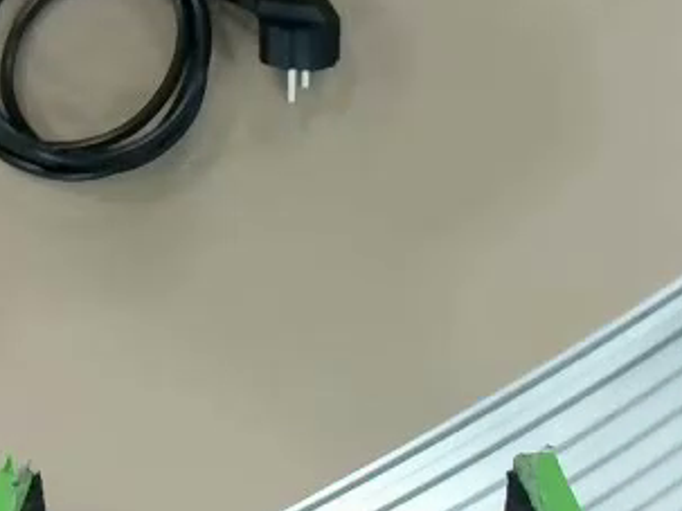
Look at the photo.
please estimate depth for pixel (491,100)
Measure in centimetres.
40.0 centimeters.
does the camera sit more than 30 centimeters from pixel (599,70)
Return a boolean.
True
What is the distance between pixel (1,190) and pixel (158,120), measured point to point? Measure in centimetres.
8.4 centimeters.
